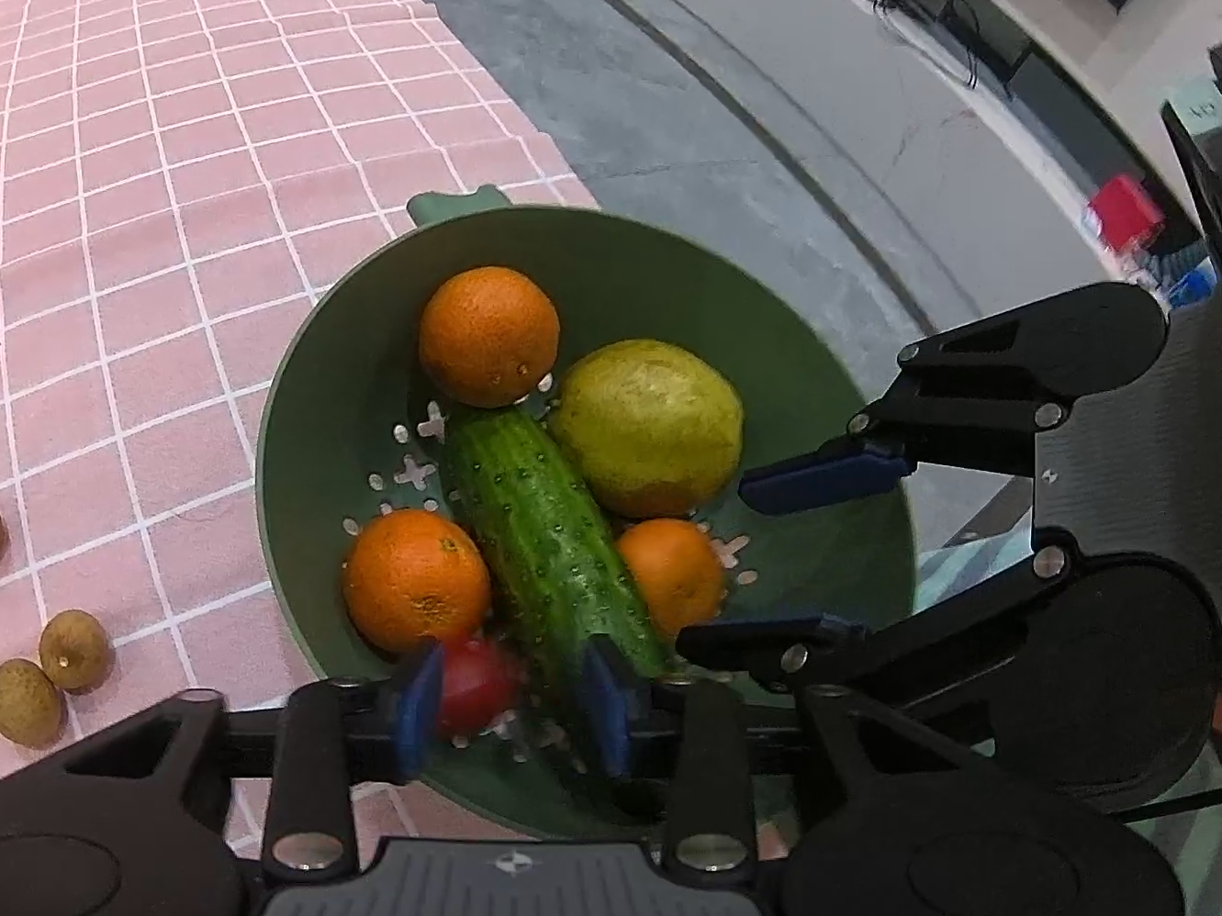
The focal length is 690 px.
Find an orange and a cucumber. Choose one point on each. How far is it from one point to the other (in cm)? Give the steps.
Orange: pixel (490, 329), depth ≈ 20.4 cm
Cucumber: pixel (542, 532), depth ≈ 19.6 cm
Offset in the image plane ≈ 6.3 cm
Depth offset = 20.4 - 19.6 = 0.8 cm
Straight-line distance = √(offset in the image plane² + depth offset²) = √(6.3² + 0.8²) = 6.4 cm
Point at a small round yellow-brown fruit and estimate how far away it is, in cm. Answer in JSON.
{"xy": [72, 644], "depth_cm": 17.7}
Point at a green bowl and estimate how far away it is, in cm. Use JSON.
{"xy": [348, 437], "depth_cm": 21.4}
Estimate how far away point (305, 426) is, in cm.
18.1
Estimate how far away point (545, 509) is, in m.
0.20
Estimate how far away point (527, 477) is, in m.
0.21
